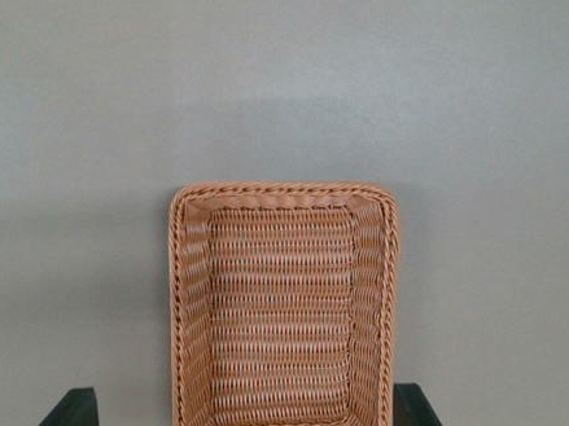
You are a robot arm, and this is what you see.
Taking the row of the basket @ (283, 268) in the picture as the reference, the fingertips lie below it.
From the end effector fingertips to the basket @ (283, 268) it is 0.428 metres.
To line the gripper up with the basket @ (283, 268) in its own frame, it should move 0.019 metres to the right and 0.057 metres down.
